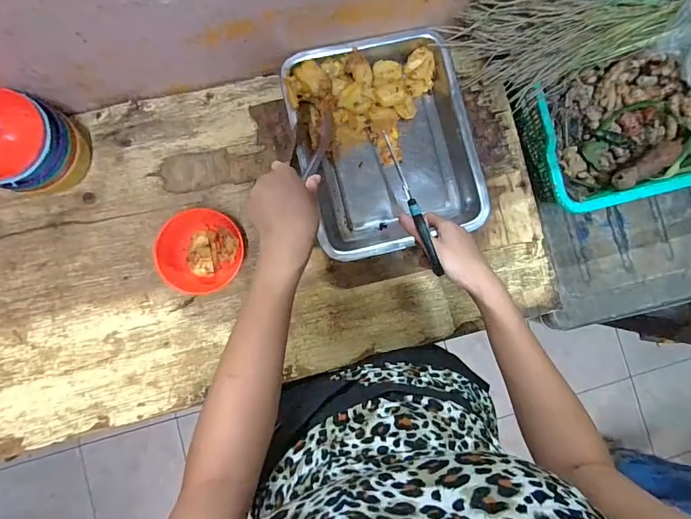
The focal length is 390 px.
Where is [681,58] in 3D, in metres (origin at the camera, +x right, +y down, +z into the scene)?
(0.535, -0.320, 0.575)

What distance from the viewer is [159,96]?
0.577 m

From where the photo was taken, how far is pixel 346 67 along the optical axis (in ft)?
1.788

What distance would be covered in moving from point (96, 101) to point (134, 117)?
4.8 centimetres

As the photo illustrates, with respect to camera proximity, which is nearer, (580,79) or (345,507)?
(345,507)

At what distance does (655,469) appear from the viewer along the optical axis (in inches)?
43.70

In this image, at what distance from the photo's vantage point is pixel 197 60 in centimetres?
51.7

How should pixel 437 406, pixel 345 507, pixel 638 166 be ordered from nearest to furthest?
pixel 345 507
pixel 437 406
pixel 638 166

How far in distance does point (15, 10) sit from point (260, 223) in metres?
0.315

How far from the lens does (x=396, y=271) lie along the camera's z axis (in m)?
0.575

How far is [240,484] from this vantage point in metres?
0.318

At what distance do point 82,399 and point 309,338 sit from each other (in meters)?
0.312

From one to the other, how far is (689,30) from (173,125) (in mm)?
783

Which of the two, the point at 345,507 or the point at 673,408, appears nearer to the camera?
the point at 345,507

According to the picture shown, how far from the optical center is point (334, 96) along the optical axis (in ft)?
1.802

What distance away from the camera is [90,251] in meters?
0.574

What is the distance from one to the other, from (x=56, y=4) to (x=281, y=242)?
323 mm

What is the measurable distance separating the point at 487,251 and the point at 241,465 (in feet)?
1.406

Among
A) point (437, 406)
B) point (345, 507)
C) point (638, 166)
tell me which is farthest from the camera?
point (638, 166)

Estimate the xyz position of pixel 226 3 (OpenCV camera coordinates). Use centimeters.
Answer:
(-13.0, -28.2, 42.6)

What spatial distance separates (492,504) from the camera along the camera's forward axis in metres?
0.212

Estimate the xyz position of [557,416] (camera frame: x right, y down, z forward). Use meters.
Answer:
(0.204, 0.150, 0.368)

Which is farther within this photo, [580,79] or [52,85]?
[580,79]
